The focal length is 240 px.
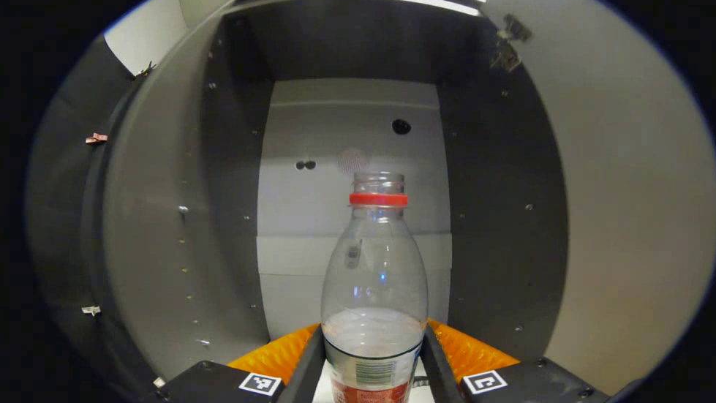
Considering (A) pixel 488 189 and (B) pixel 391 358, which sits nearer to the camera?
(B) pixel 391 358

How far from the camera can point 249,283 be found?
0.32m

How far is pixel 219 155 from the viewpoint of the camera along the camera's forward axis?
0.836ft

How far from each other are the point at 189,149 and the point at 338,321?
0.743 ft

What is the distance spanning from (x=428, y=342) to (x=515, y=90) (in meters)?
0.29

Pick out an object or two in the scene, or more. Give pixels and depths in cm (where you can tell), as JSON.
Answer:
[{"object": "clear plastic bottle", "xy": [374, 276]}, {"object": "open door", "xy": [629, 188]}, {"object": "cabinet", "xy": [226, 188], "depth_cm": 27.9}]

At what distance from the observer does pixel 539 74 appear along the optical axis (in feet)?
0.47

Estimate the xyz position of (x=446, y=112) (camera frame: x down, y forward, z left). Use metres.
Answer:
(-0.200, 0.402, -0.169)

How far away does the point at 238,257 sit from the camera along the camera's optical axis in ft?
0.98

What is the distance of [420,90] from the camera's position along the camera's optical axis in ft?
1.46

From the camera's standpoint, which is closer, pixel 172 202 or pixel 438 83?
pixel 172 202

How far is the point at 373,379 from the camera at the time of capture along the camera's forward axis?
0.09 m

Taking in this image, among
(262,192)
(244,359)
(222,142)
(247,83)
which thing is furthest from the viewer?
(262,192)

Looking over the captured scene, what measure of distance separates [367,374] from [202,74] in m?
0.33

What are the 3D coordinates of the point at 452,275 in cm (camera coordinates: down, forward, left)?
(14.9, 37.5, -16.8)

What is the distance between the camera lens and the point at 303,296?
0.36 meters

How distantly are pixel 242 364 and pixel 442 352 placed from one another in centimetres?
9.8

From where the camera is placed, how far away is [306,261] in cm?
36.4
